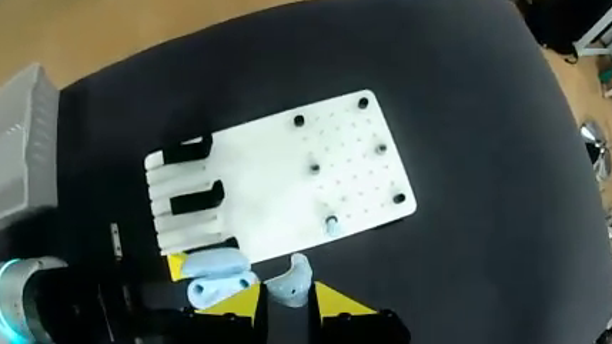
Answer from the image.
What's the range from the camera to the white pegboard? 0.336 m
